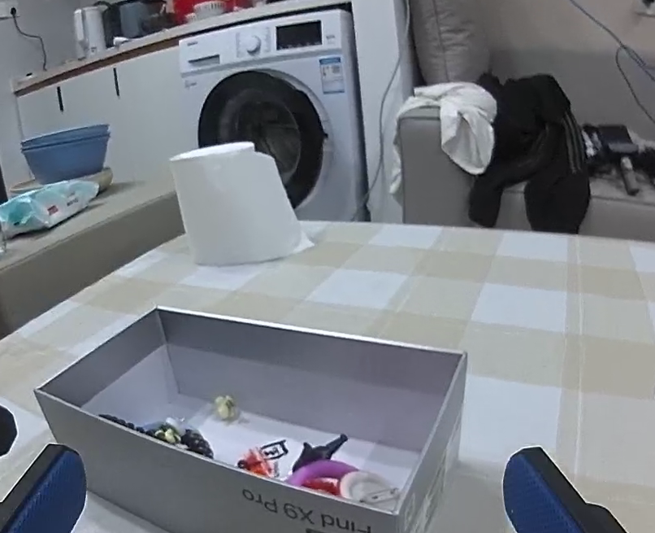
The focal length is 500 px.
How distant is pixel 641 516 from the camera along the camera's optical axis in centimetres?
17.7

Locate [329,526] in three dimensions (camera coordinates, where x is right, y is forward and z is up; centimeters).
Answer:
(0.1, 14.5, -8.2)

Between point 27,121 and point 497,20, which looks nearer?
point 497,20

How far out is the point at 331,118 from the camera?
143.2 cm

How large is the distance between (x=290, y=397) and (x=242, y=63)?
4.585 feet

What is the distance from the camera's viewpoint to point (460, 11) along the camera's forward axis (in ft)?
4.30

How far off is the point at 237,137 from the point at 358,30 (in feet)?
1.74

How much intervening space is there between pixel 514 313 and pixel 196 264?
338 mm

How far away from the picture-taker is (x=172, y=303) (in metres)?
0.45

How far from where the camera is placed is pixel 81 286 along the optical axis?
1.804 feet

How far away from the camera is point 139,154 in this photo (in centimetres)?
183.7

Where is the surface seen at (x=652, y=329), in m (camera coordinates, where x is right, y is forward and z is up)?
(0.252, 0.325, -0.043)

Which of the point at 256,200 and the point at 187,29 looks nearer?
the point at 256,200

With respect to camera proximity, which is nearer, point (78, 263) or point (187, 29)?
point (78, 263)

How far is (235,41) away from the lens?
1440 mm

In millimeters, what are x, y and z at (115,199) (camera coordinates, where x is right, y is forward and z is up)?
(-323, 717, 107)

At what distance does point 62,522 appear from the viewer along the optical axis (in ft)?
0.27

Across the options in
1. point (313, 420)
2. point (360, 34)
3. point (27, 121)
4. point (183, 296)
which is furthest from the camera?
point (27, 121)

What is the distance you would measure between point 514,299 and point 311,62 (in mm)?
1180

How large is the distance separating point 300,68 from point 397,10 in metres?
0.34

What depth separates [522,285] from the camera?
1.375 ft

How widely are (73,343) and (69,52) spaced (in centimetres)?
253.5

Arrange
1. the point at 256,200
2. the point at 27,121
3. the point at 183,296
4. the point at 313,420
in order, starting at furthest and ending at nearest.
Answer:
the point at 27,121, the point at 256,200, the point at 183,296, the point at 313,420
